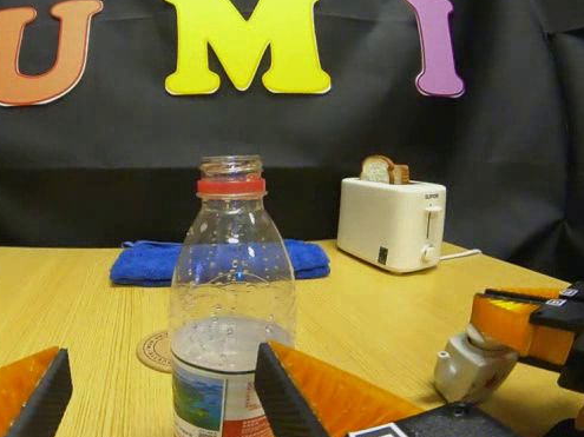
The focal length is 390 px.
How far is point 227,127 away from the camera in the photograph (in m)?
0.693

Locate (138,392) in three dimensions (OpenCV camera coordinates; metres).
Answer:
(-0.109, 0.161, 0.249)

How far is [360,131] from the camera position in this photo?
2.460 feet

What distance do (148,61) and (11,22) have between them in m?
0.352

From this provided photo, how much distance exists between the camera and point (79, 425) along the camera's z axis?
7.60 inches

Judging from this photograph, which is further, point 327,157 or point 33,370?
point 327,157

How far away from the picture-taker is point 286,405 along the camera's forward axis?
0.377ft

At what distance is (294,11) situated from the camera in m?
0.692

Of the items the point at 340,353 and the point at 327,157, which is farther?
the point at 327,157

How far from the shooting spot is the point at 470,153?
0.825m

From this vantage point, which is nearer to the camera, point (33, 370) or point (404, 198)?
point (33, 370)

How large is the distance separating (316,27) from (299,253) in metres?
0.532

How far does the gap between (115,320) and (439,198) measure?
51.7 cm

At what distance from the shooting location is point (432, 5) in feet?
2.377

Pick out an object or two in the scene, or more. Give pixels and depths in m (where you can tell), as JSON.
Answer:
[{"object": "clear water bottle", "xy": [229, 332]}, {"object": "round coaster", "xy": [151, 351], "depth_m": 0.315}, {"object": "small white teapot", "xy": [468, 366]}]

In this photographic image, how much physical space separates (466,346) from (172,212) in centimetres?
58.4

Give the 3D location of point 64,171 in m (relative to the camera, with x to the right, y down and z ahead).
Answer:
(-0.429, -0.101, 0.609)

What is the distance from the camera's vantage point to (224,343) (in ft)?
0.491
